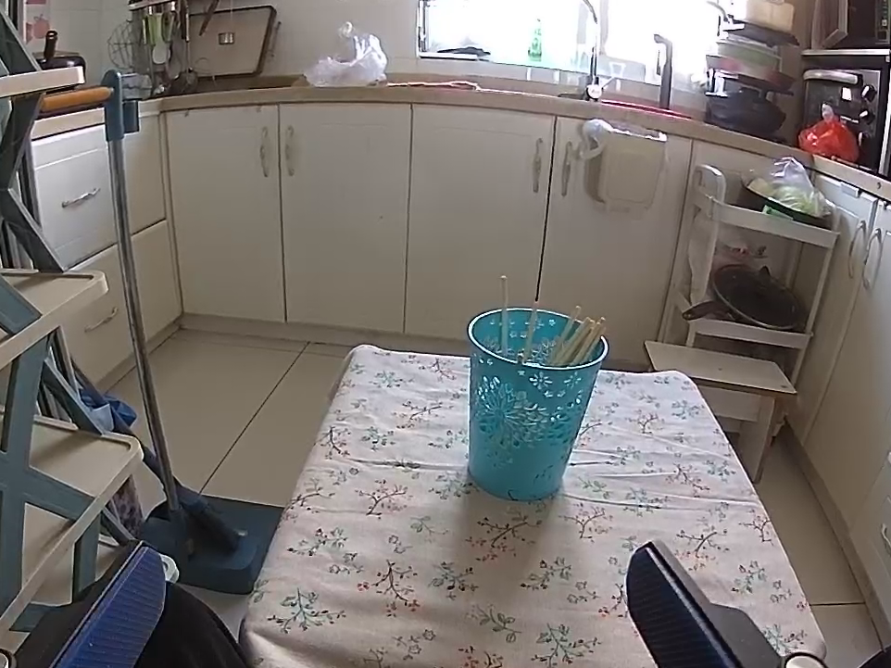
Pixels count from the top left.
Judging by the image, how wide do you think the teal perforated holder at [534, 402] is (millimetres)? A gripper closing on the teal perforated holder at [534, 402] needs an opening of about 110 millimetres.
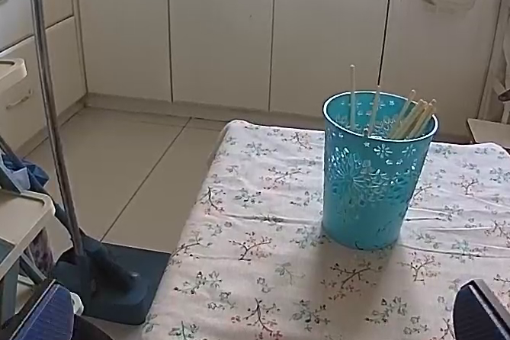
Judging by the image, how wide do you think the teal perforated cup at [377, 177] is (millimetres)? A gripper closing on the teal perforated cup at [377, 177] needs an opening of about 113 millimetres.
